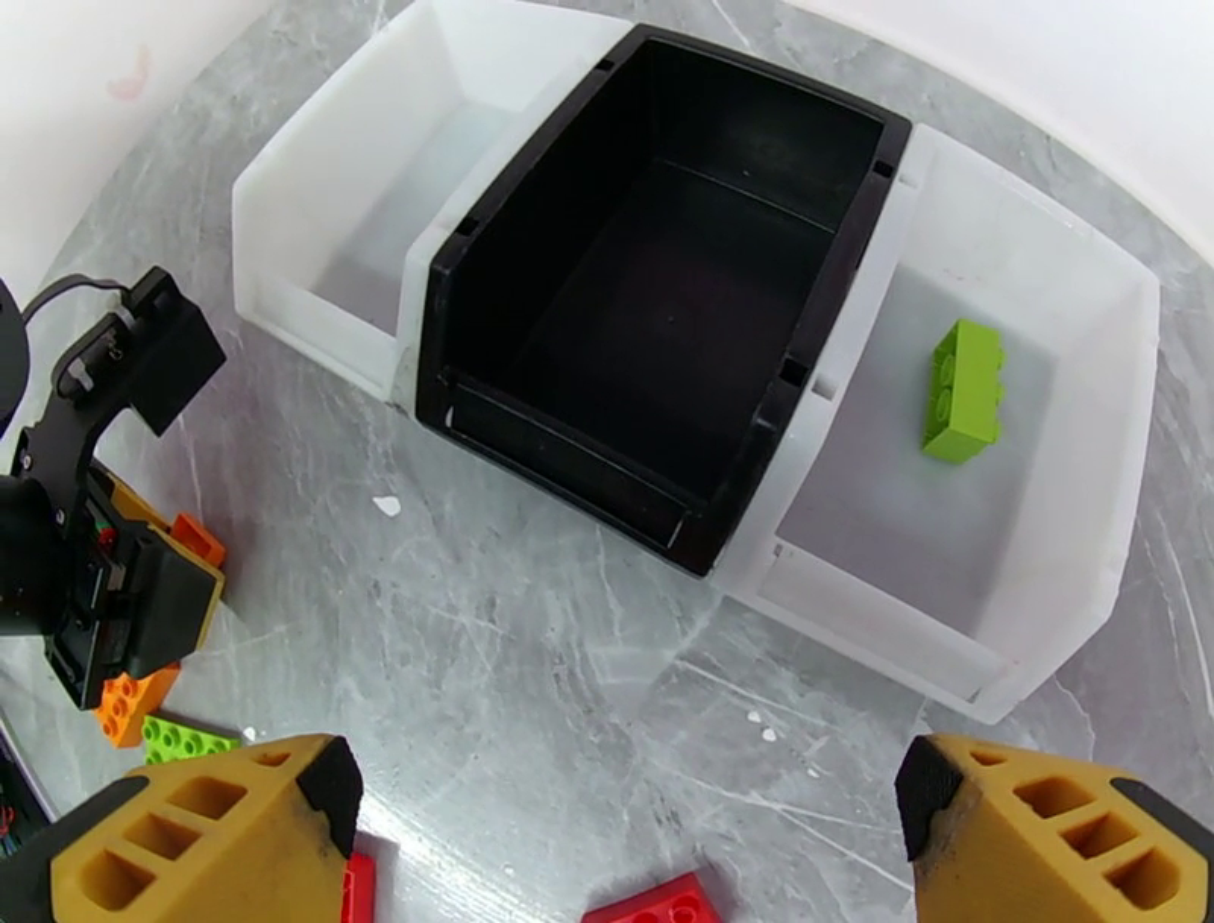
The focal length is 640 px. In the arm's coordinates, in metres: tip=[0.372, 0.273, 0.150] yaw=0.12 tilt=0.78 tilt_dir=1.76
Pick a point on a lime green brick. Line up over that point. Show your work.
Lime green brick: at (965, 390)
Going straight down, the gripper lands at: (655, 708)
Gap right in the picture: about 0.119 m
Gap up in the picture: about 0.109 m
Picture right, in the arm's axes = (cos(yaw), sin(yaw)) = (cos(0.12), sin(0.12)) = (0.993, 0.120)
Picture up, in the arm's axes = (-sin(yaw), cos(yaw)) = (-0.120, 0.993)
Move = gap right * picture right + gap up * picture up = 0.119 * (0.993, 0.120) + 0.109 * (-0.120, 0.993) = (0.105, 0.123) m
Goal = tip + move = (0.372, 0.273) + (0.105, 0.123) = (0.477, 0.396) m
Distance to move = sqrt(0.105^2 + 0.123^2) = 0.162 m
Already lined up (within 0.02 m)? 0.162 >= 0.02, so no
